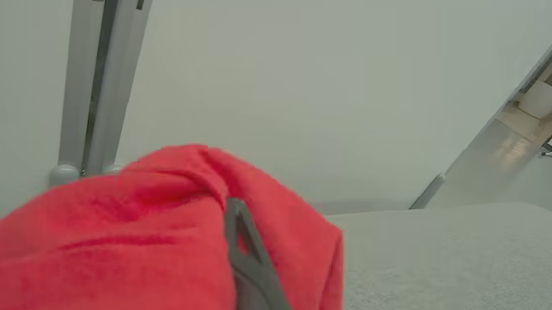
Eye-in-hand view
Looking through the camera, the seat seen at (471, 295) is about 0.39 meters away.
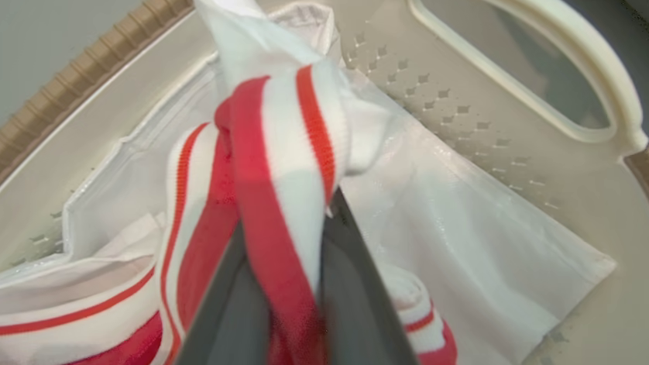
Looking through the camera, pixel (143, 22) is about 0.12 meters away.
